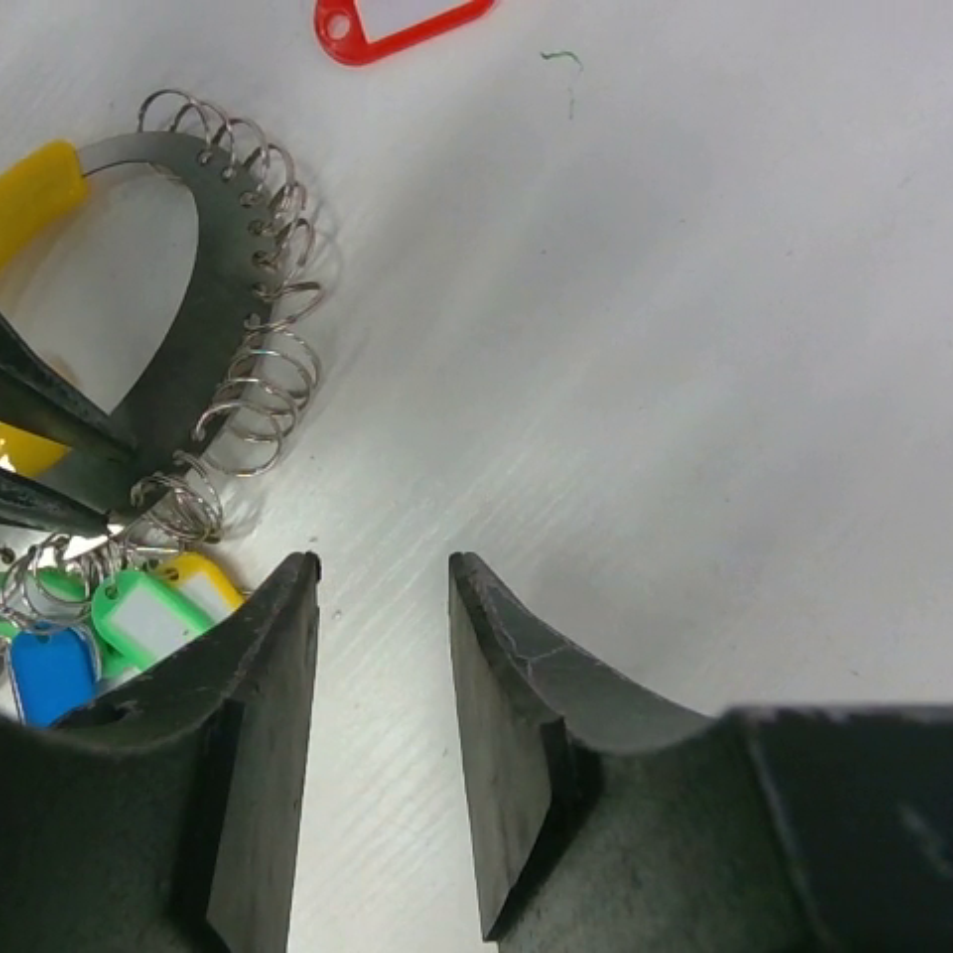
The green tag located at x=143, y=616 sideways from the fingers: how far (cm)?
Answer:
It comes to 6.5cm to the left.
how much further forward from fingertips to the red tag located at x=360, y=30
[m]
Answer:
About 0.128m.
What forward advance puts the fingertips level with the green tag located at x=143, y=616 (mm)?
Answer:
I'd say 21mm.
